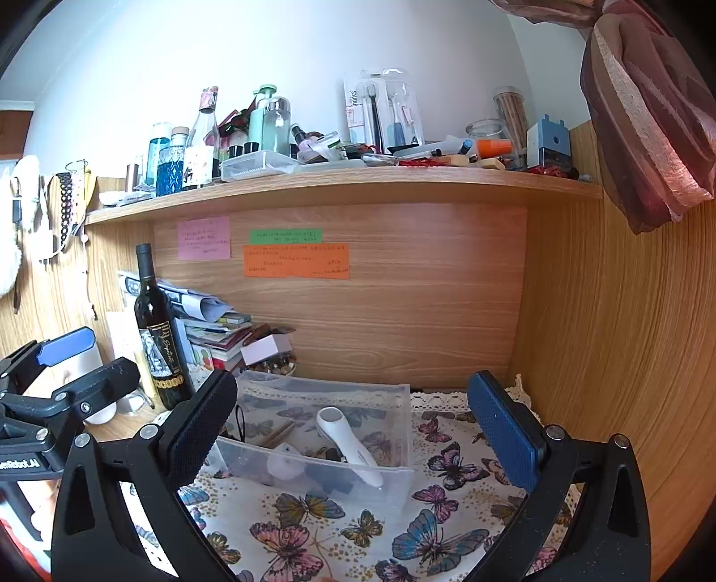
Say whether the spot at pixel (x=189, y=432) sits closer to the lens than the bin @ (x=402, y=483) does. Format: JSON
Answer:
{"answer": true}
